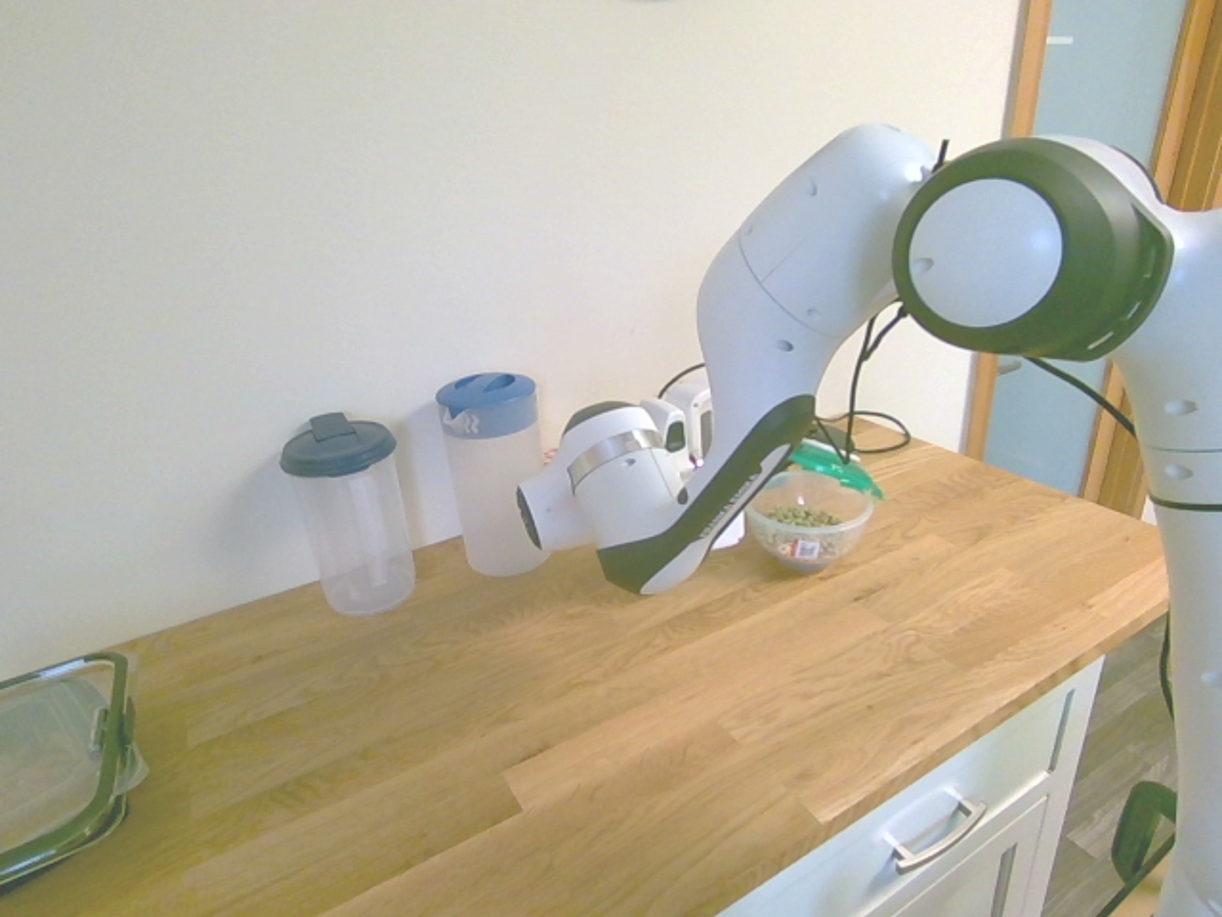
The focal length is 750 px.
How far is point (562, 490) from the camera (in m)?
0.706
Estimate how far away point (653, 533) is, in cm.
63.1
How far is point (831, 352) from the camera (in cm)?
52.2
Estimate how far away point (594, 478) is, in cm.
67.1
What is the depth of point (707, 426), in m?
0.809
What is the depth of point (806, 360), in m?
0.515
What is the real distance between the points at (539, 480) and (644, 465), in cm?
11.9
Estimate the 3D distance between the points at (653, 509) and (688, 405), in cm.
17.3
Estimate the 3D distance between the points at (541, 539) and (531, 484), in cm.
5.5
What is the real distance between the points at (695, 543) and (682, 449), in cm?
17.3
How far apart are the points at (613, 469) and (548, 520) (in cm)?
10.1
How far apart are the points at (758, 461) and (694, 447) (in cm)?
24.2
